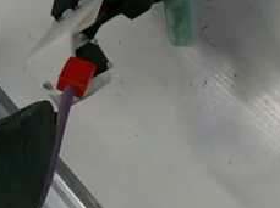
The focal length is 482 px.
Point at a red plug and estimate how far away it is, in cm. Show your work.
Location: (77, 74)
Edges: (71, 87), (83, 59)
Size in pixels = √((83 − 71)² + (87 − 59)²) = 30 px
Actual size ≈ 2.0 cm
Depth = focal length × actual size / size in pixels = 482 × 2.0 / 30 = 32.1 cm
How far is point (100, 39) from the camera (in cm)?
52.2
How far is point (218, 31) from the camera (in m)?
0.440
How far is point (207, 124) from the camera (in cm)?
44.0
